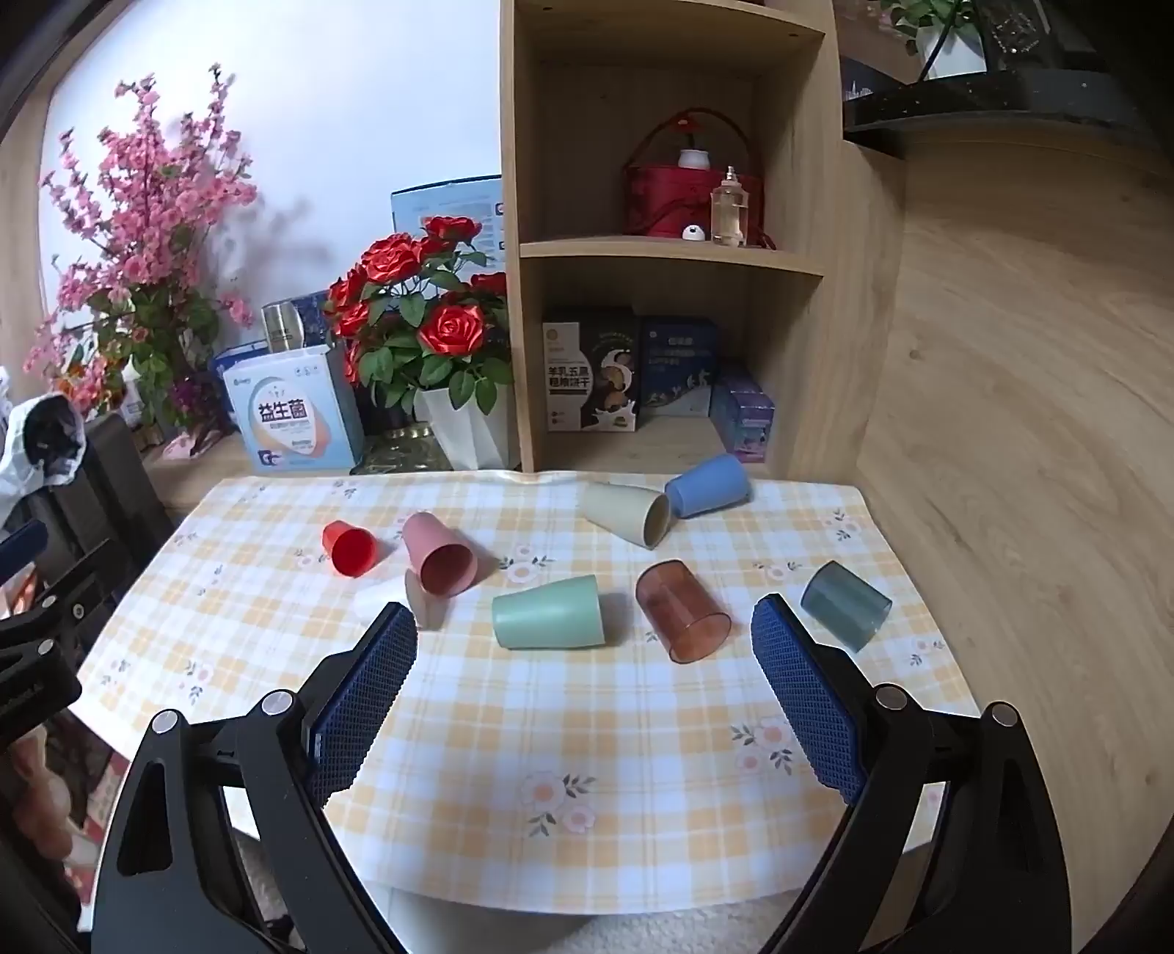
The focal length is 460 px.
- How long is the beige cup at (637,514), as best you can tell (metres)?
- about 0.120 m
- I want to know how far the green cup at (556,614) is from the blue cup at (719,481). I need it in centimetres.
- about 30.9 cm
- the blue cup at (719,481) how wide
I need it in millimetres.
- about 66 mm
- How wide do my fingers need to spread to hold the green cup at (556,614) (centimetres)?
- about 6.2 cm
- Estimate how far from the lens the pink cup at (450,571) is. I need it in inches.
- about 20.3 in
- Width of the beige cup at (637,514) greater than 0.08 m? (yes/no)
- no
